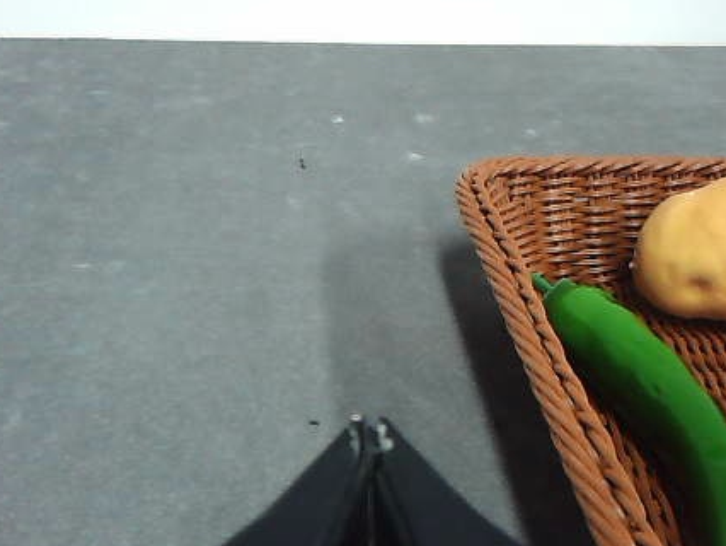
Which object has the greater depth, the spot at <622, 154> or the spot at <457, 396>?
The spot at <622, 154>
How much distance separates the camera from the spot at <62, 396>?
30.6 centimeters
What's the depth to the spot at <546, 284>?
33.1 centimeters
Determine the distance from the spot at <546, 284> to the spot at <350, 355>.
9.0 centimeters
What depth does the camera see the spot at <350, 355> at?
33.7 centimeters
